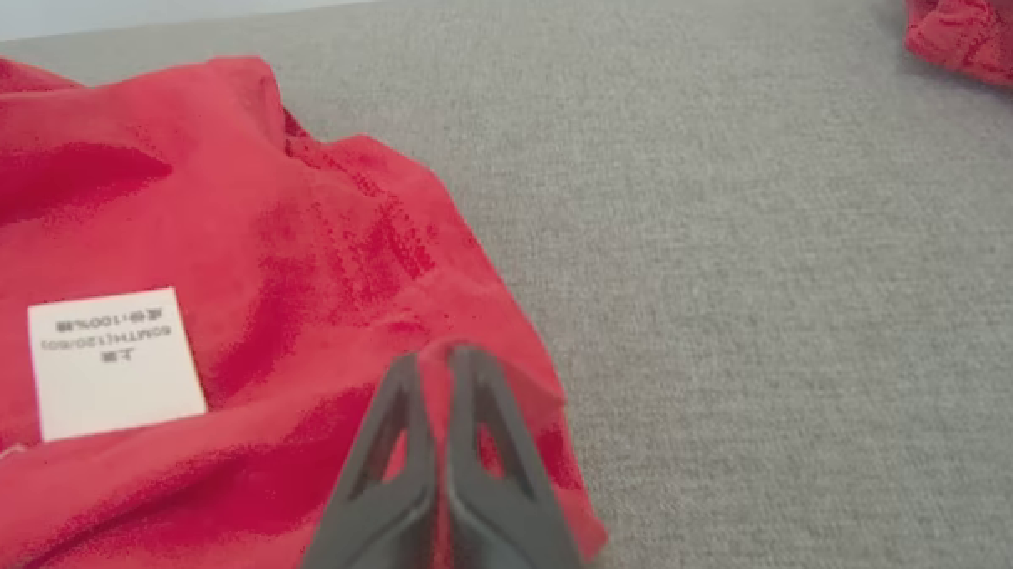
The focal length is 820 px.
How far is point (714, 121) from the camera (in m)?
0.253
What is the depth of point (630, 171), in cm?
23.4
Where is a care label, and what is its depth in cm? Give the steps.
Position in the image: (116, 384)
Endpoints: (34, 374), (189, 352)
Apparent size = sqrt((189 - 34)^2 + (374 - 352)^2) = 157 px
Real size: about 2.6 cm
Depth = focal length * real size / apparent size = 820 * 2.6 / 157 = 13.6 cm
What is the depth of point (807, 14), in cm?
31.6
